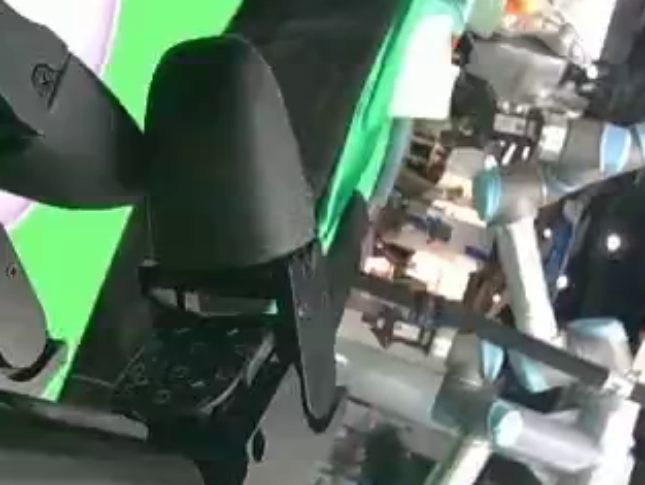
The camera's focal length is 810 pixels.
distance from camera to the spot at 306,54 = 880 millimeters
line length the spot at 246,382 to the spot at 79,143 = 38 millimeters
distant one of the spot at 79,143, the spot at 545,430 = The spot at 545,430
